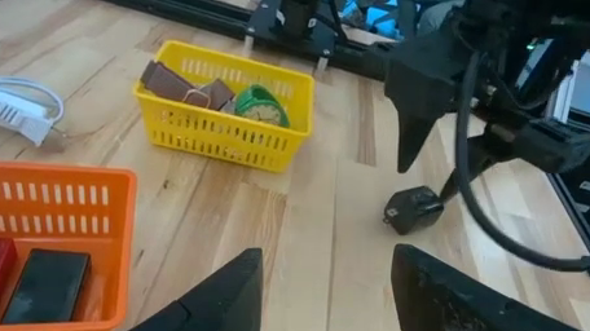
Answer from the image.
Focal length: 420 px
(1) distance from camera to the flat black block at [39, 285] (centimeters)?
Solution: 23.7 centimeters
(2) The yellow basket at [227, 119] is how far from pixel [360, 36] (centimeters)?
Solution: 44.2 centimeters
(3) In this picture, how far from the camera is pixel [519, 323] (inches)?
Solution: 2.5 inches
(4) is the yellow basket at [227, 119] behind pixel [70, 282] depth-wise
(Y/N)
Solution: Y
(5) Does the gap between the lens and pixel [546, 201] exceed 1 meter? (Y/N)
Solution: N
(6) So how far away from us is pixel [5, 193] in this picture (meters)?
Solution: 0.258 meters
